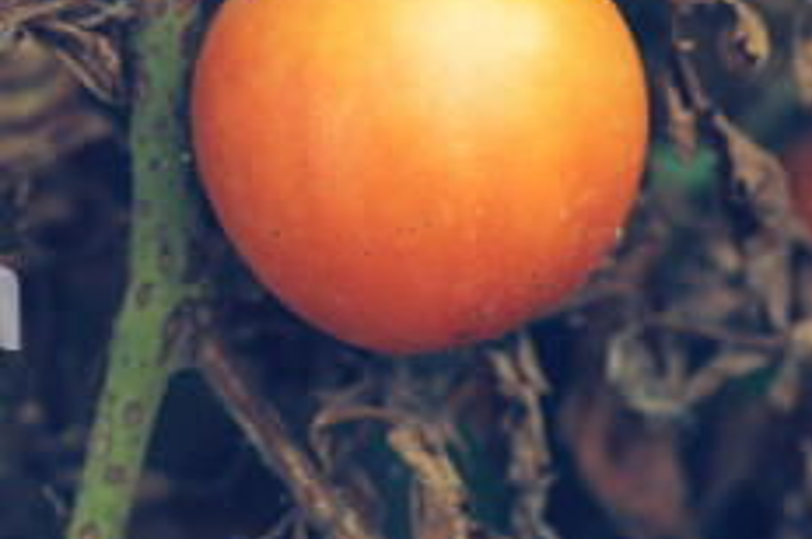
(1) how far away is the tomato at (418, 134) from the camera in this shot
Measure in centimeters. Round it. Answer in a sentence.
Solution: The tomato at (418, 134) appears at a camera distance of 39 centimeters.
